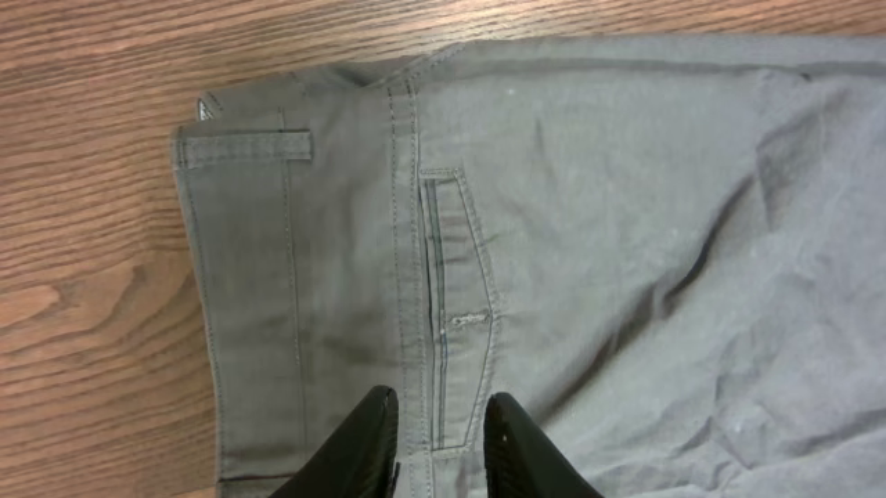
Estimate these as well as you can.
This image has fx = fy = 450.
Q1. To reach the stitched pocket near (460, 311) in this image, which way should the grey garment near (561, 222) go vertically?
1. up
2. down
A1. 2

Q2. what side of the gripper is the grey garment near (561, 222) on, horizontally speaking, in this image?
1. right
2. left
A2. 1

